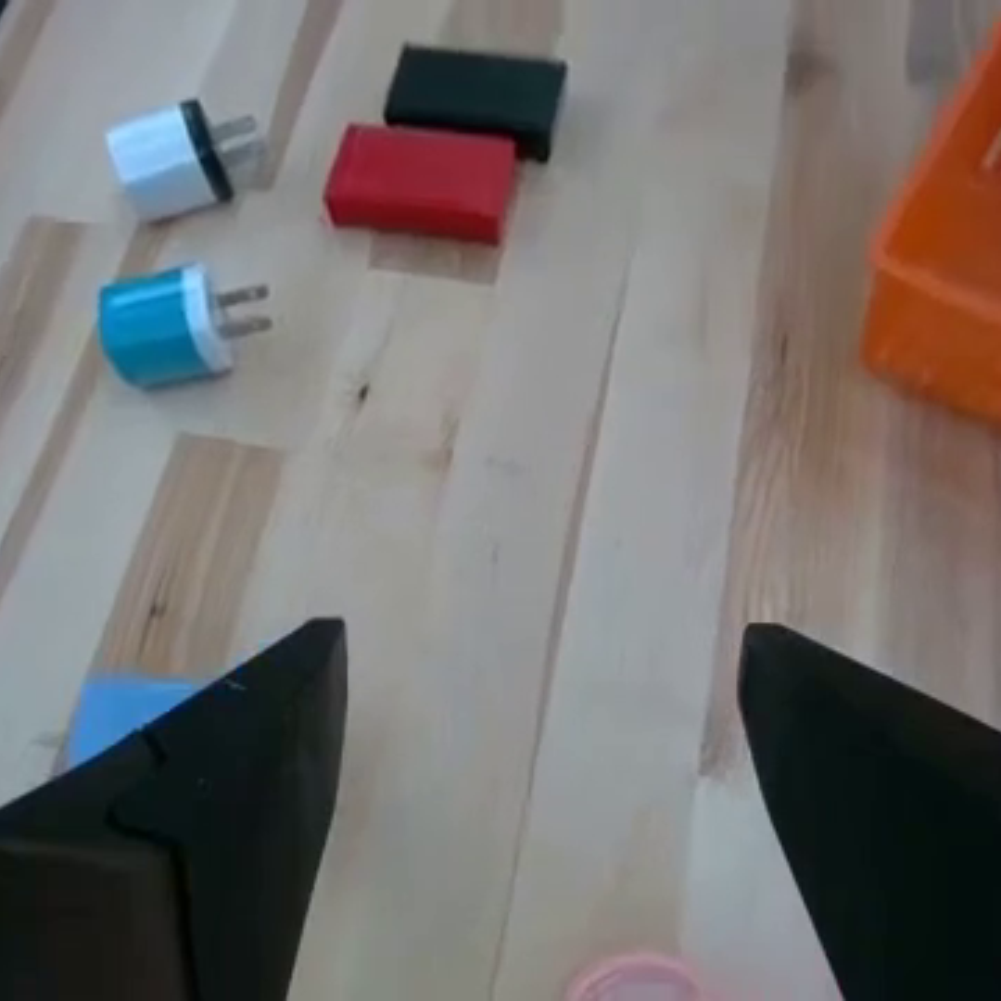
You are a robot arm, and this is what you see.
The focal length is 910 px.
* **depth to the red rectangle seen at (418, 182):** 0.308 meters
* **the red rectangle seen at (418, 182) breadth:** 0.036 meters
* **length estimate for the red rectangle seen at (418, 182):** 0.064 meters
